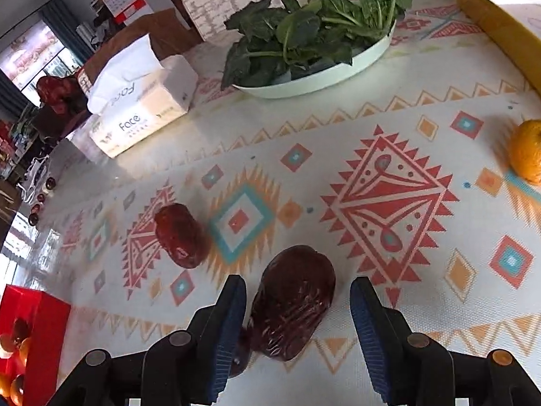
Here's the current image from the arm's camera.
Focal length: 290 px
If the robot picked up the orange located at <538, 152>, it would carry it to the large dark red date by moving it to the left in the frame.
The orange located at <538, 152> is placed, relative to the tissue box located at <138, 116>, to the right in this shot.
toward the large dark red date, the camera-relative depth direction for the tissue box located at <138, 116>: closer
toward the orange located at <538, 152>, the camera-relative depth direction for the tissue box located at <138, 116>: closer
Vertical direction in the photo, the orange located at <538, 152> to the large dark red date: down.
